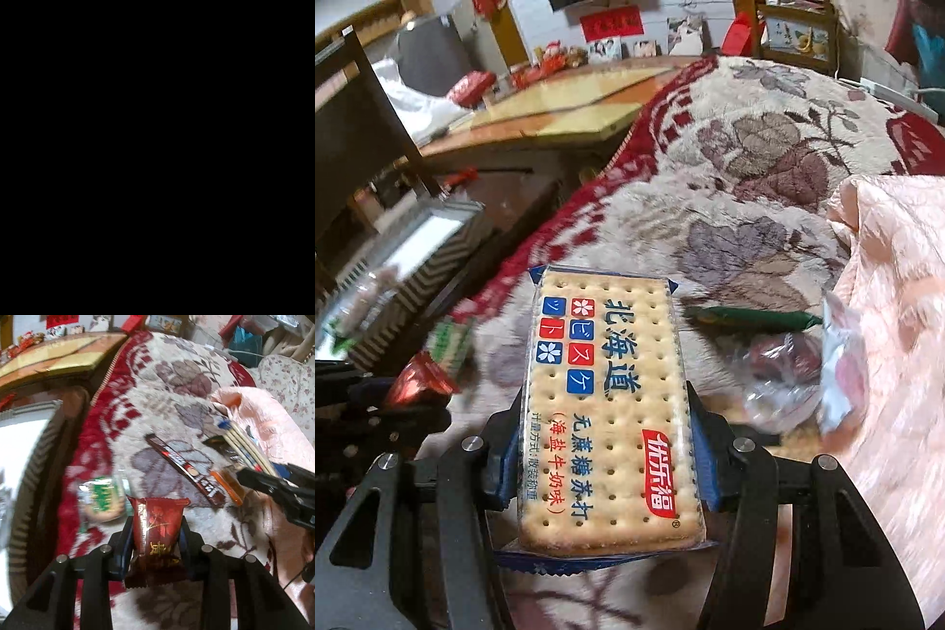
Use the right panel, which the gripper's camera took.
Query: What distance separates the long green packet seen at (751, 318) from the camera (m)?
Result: 0.168 m
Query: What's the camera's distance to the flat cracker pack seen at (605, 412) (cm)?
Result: 9.3 cm
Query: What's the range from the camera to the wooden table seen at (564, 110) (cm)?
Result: 58.3 cm
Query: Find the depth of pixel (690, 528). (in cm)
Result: 7.4 cm
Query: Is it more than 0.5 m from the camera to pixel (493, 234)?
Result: no
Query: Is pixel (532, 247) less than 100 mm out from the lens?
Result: no
